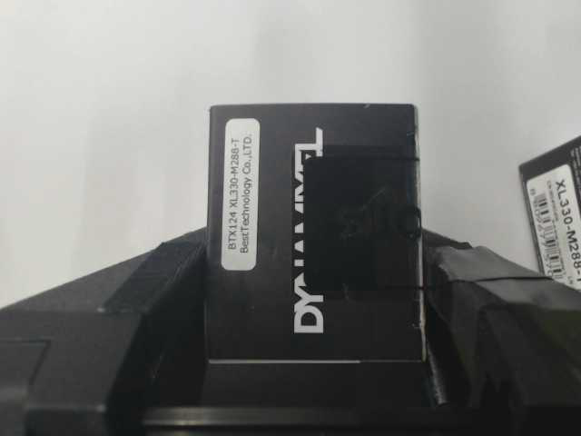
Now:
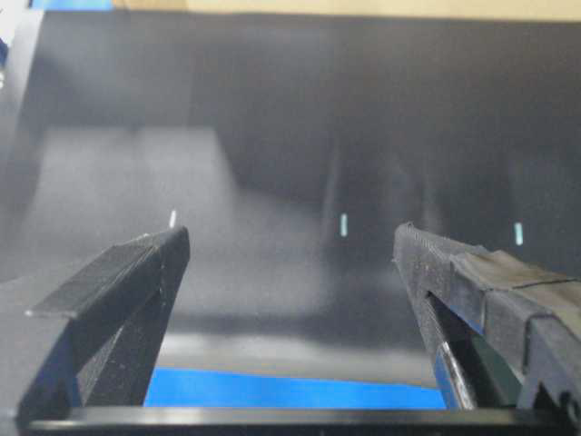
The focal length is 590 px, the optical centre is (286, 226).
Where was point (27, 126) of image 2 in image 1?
out of view
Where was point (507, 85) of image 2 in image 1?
out of view
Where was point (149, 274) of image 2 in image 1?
on the gripper
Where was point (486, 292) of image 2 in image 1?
on the gripper
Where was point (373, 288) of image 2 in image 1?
out of view
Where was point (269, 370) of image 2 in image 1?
out of view
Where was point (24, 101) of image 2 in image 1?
out of view
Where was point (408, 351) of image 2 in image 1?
out of view
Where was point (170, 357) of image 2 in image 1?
out of view
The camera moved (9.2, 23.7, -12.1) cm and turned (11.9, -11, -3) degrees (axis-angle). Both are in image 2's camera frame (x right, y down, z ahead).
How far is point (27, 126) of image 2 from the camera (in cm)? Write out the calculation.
Match in image 1: out of view, so can't triangulate
Depth by eye ≈ 37.0 cm
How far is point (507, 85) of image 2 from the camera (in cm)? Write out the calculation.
Match in image 1: out of view, so can't triangulate
Depth by eye ≈ 37.1 cm
